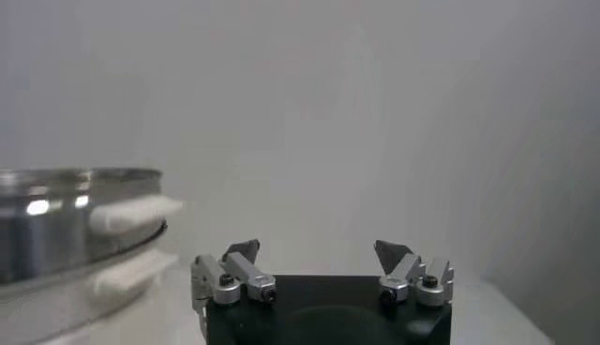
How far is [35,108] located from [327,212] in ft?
2.300

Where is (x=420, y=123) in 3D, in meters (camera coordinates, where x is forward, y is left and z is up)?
(0.554, -0.212, 0.091)

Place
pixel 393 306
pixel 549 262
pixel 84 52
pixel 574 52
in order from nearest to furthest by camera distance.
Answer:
1. pixel 393 306
2. pixel 574 52
3. pixel 549 262
4. pixel 84 52

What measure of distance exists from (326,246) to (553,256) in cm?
40.4

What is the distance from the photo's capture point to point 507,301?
0.487m

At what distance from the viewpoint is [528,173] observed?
20.96 inches

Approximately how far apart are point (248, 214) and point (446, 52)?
47.7cm

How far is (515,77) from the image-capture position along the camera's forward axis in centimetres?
51.9

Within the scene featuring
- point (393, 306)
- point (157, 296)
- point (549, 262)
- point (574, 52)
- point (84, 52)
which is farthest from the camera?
point (84, 52)

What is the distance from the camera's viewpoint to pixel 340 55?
56.5 centimetres

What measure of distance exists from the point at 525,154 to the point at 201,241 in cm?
64.4

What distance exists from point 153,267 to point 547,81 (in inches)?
25.59

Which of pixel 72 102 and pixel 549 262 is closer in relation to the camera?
pixel 549 262

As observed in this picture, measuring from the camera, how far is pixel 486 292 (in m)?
0.520

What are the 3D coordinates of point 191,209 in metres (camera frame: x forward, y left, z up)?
(0.652, 0.238, -0.076)

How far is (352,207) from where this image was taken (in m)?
0.593

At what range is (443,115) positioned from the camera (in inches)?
21.49

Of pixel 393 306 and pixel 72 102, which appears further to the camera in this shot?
pixel 72 102

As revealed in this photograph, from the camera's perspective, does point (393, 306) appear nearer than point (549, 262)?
Yes

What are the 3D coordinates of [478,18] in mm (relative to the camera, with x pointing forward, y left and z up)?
(518, -298, 265)

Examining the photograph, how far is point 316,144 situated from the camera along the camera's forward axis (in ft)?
1.943

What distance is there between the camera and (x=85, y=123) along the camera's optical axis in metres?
0.674
